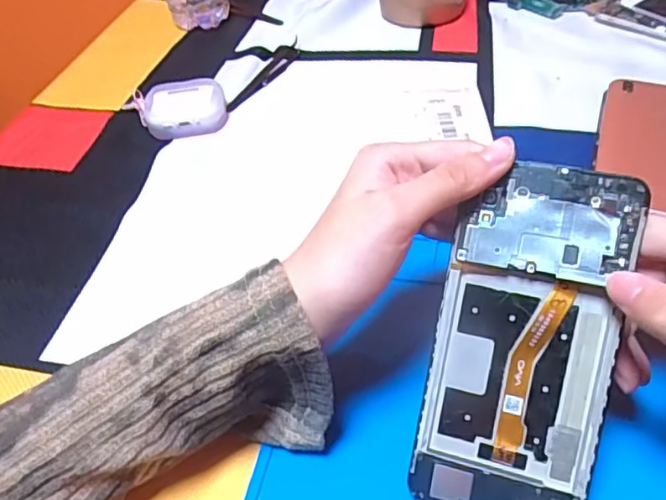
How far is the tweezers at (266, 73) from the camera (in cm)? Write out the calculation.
Edge pixels: (226, 110), (297, 42)
Actual span across the line of sight ≈ 9.0 cm
Apparent span = √((297 - 226)² + (110 - 42)²) = 98 px
Focal length ≈ 590 px
Distance from the camera = focal length × actual span / apparent span = 590 × 9.0 / 98 = 54.2 cm
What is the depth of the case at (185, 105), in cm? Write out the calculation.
Edge pixels: (141, 118), (226, 104)
Actual span across the line of sight ≈ 7.2 cm
Apparent span = √((226 - 141)² + (118 - 104)²) = 86 px
Distance from the camera = focal length × actual span / apparent span = 590 × 7.2 / 86 = 49.4 cm
